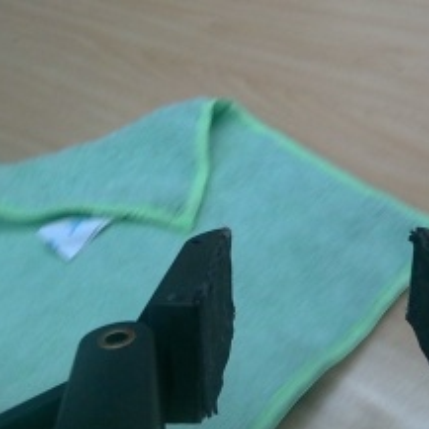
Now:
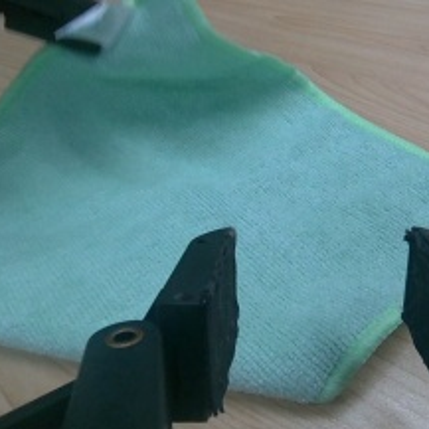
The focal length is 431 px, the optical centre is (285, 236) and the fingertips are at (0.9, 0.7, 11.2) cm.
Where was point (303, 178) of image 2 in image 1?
[232, 212]
